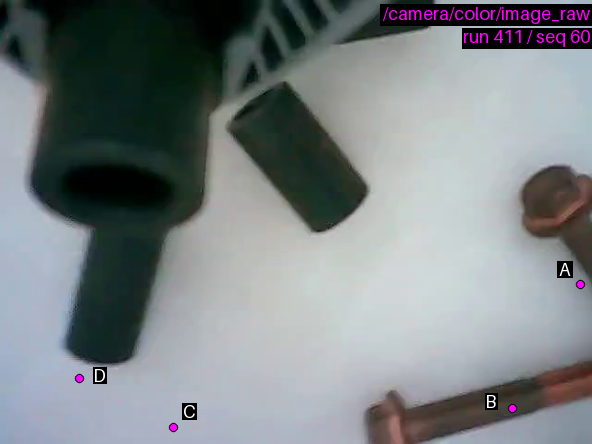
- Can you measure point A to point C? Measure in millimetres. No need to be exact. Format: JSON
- {"estimate_mm": 231}
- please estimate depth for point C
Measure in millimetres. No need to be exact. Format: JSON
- {"estimate_mm": 217}
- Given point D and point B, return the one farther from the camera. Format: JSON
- {"estimate": "point D"}
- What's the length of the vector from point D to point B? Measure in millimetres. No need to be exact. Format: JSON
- {"estimate_mm": 220}
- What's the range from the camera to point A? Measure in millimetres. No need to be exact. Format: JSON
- {"estimate_mm": 231}
